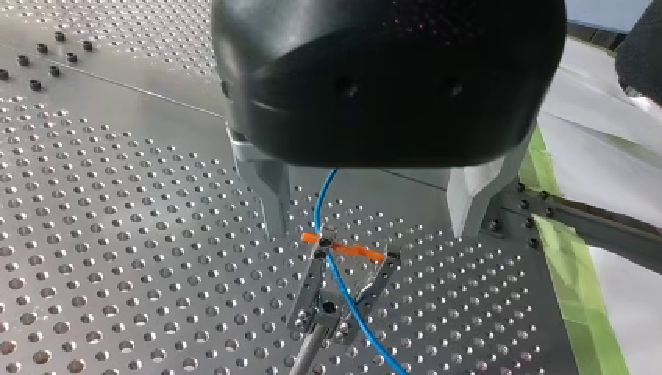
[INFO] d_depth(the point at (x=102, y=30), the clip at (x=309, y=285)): 34.4 cm
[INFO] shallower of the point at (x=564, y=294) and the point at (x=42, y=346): the point at (x=42, y=346)
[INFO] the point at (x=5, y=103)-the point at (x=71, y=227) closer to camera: the point at (x=71, y=227)
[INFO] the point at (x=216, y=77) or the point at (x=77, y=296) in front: the point at (x=77, y=296)
